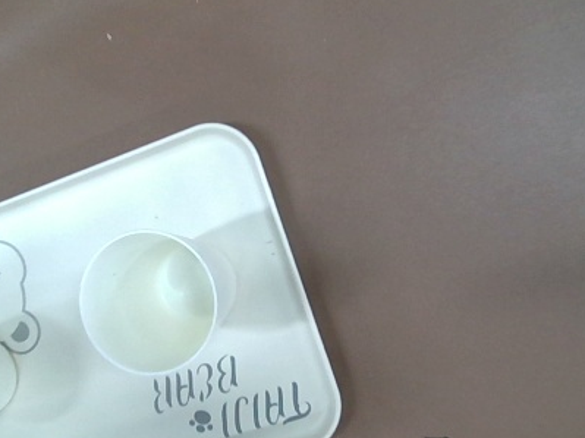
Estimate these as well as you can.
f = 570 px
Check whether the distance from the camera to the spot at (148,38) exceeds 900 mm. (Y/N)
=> N.
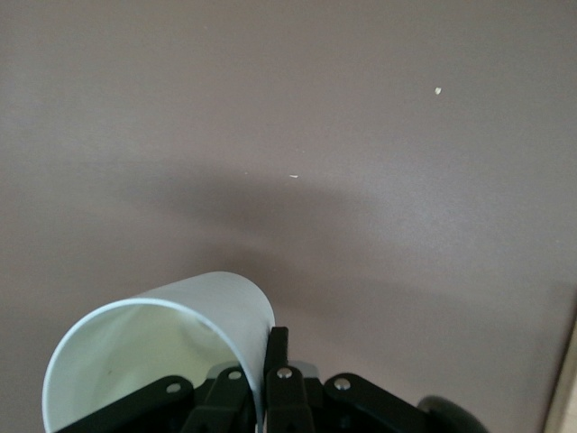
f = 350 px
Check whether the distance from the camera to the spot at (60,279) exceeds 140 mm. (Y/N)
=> Y.
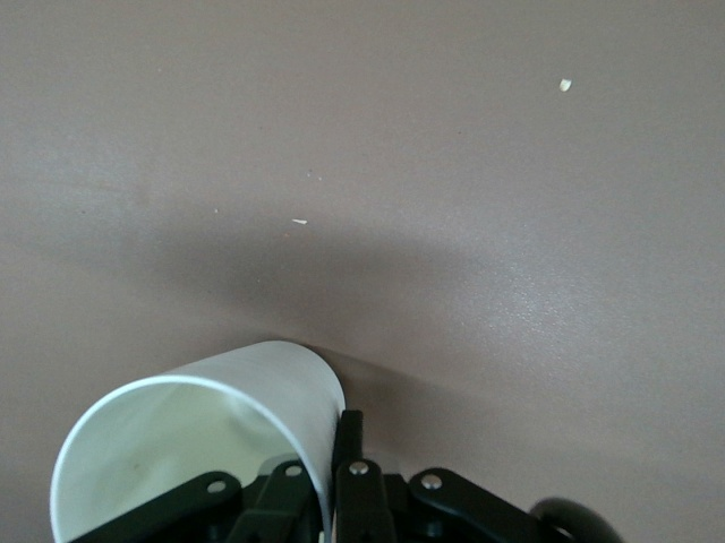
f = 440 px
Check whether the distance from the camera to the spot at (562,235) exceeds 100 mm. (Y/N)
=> Y.
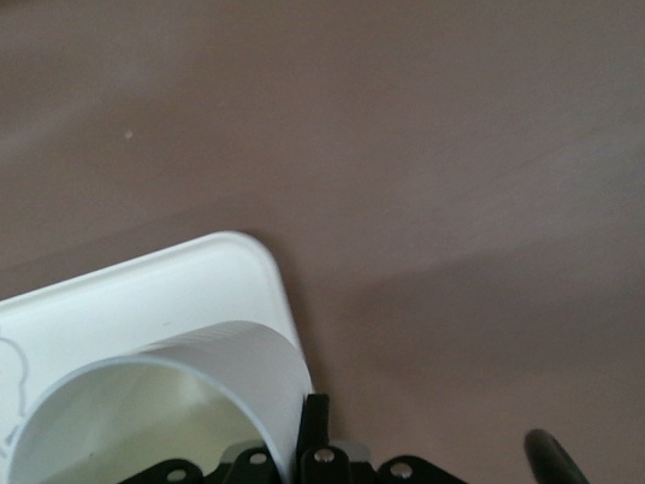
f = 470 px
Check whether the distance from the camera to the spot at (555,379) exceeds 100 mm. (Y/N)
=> Y.
